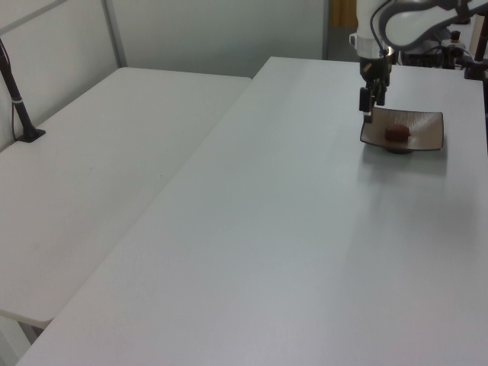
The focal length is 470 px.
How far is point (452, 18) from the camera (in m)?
0.886
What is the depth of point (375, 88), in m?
1.140
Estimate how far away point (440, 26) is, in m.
0.902
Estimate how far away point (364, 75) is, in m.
1.128
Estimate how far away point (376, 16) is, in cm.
102.1
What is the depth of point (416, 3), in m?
0.910
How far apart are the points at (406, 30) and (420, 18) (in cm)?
3.3
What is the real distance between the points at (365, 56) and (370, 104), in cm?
11.7
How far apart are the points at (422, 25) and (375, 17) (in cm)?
14.1
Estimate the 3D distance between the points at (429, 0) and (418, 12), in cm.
3.0
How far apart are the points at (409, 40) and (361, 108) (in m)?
0.239
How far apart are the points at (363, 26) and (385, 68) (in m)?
0.117
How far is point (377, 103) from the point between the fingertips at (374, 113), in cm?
4.4
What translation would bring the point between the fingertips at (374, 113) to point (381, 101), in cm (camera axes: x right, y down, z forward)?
2.4, -3.3, 1.9
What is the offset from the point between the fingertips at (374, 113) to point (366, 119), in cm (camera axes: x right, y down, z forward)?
-3.3, 2.2, -4.1
